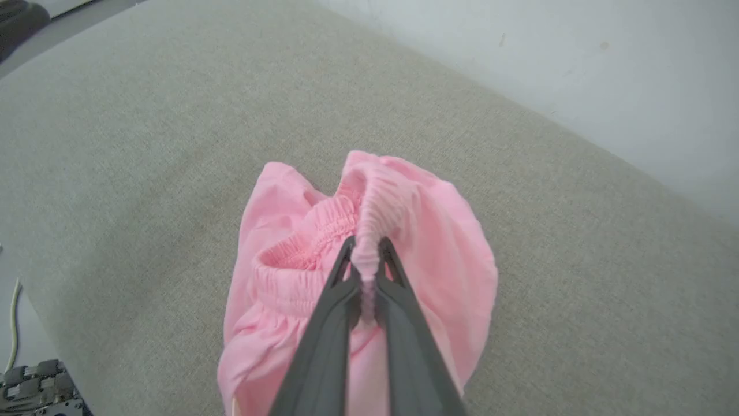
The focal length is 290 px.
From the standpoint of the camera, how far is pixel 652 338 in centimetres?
19.6

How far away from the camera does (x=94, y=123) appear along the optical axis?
0.30 metres

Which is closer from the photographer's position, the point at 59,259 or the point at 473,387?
the point at 473,387

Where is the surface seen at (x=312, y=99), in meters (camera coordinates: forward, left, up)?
(0.303, 0.061, 0.139)

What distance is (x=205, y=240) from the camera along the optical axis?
0.23m

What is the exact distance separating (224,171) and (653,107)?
1.693 ft

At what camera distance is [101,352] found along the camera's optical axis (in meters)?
0.20

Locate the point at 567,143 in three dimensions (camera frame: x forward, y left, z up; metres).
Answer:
(0.292, -0.206, 0.089)

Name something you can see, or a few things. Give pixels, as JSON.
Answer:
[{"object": "waistband", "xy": [369, 231]}]

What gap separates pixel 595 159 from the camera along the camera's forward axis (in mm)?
282

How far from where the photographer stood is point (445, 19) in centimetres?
45.6

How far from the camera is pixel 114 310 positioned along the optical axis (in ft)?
0.71

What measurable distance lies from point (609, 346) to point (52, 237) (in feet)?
1.52

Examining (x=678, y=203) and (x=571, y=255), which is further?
(x=678, y=203)

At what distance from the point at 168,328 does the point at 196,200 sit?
10.7cm

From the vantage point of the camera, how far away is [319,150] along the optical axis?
267 mm

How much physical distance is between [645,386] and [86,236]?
0.45m

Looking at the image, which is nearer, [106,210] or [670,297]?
[670,297]
